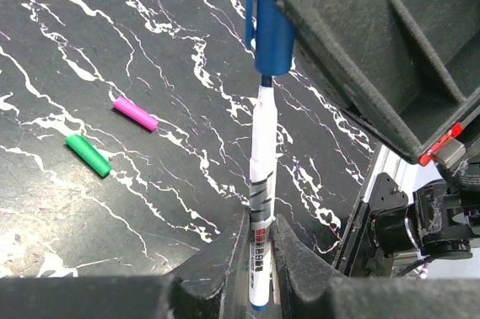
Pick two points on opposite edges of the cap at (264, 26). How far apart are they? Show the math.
Actual size ≈ 1.3 cm
Opposite edges: (245, 26), (292, 26)
Size in pixels = 292 - 245 = 47 px
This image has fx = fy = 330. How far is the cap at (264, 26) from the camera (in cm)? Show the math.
Distance = focal length · actual size / size in pixels = 330 · 1.3 / 47 = 9.1 cm
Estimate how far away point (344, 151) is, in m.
0.483
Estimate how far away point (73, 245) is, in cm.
25.5
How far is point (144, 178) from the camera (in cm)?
30.3
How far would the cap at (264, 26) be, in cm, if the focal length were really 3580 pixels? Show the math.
Distance = focal length · actual size / size in pixels = 3580 · 1.3 / 47 = 99.0 cm
